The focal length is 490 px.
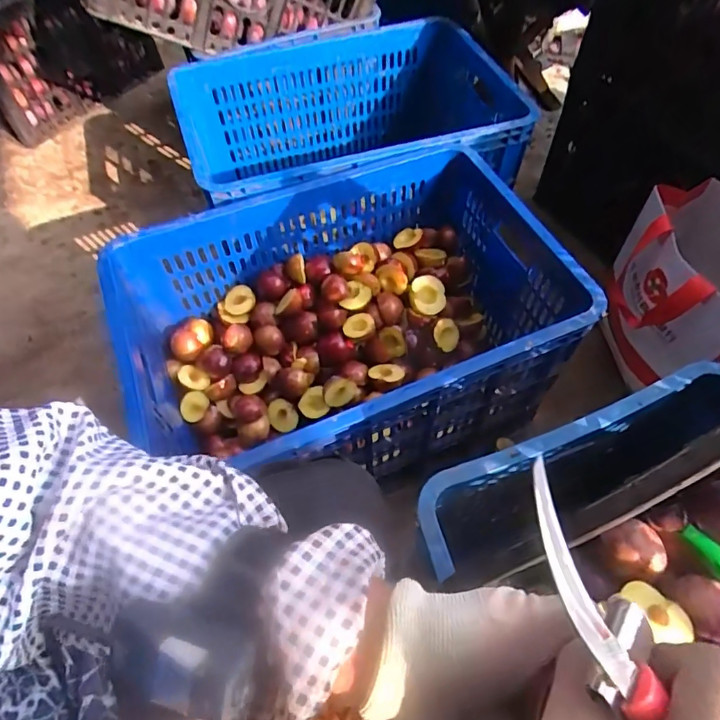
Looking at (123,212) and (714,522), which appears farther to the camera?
(123,212)

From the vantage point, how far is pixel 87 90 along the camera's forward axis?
1.256 metres

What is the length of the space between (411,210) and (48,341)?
2.346 feet

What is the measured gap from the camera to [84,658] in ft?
0.954

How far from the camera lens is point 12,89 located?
1133mm

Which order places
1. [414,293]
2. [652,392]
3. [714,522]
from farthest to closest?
[414,293] > [652,392] > [714,522]

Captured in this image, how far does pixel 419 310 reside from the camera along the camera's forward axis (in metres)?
0.737

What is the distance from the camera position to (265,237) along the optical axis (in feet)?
2.351

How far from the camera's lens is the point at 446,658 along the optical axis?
21.9cm

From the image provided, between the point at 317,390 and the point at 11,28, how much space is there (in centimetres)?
104.0

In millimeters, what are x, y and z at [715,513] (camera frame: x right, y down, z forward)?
(292, 126, 395)

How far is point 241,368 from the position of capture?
73.7cm

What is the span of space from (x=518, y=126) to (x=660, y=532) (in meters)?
0.615

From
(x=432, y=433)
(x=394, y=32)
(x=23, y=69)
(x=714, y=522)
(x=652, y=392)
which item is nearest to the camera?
(x=714, y=522)

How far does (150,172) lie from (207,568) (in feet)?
3.772

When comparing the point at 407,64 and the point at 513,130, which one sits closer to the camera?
the point at 513,130

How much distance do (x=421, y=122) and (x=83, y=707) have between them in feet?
3.691

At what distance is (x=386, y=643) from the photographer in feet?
0.717

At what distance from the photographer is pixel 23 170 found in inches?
46.42

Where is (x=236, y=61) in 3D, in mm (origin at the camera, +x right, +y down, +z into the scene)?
(-210, -508, 846)

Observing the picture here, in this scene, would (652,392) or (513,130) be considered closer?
(652,392)

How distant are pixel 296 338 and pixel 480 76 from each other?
0.681m

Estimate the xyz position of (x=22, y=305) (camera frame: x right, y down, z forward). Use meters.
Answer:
(-0.663, -0.106, 0.981)
